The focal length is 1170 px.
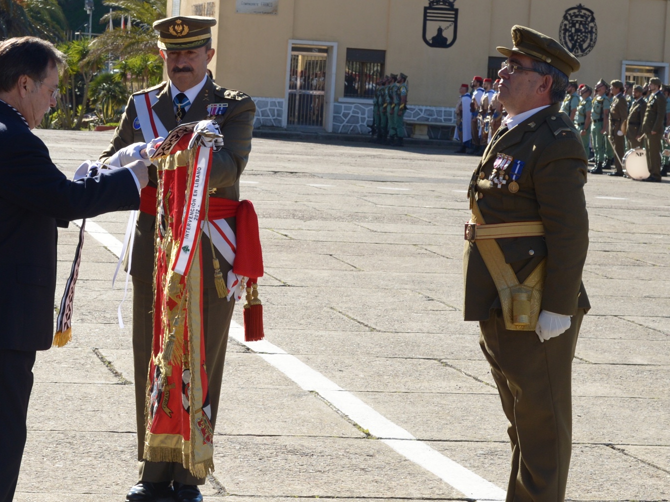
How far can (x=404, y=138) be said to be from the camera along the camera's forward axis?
37.8m

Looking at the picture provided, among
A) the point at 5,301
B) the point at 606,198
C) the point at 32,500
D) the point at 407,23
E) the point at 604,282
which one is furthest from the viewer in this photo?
the point at 407,23

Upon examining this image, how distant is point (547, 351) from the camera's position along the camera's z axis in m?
4.41

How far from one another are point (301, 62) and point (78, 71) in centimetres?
739

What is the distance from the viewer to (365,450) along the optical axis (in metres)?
5.84

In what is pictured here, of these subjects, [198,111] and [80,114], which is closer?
[198,111]

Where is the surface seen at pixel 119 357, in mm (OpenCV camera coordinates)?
(-1392, 690, 7571)

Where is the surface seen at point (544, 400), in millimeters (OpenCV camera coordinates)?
(791, 565, 4416)

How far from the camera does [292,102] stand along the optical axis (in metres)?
38.0

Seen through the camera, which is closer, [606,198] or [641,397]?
[641,397]

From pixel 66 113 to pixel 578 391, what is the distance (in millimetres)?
32259

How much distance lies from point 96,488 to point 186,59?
1899 millimetres

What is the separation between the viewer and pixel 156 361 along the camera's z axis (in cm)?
470

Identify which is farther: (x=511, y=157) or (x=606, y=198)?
(x=606, y=198)

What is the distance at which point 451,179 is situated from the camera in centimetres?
2378

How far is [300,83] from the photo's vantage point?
37.8 meters

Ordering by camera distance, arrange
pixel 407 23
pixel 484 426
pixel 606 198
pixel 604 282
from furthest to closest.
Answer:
pixel 407 23
pixel 606 198
pixel 604 282
pixel 484 426

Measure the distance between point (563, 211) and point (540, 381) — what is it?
2.13 ft

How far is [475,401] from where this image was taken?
6949 mm

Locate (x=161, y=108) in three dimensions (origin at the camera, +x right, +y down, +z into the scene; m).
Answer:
(-0.77, -0.63, 5.18)

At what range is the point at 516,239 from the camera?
446 centimetres

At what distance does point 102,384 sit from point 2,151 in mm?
3237

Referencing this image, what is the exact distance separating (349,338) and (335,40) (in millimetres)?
29536
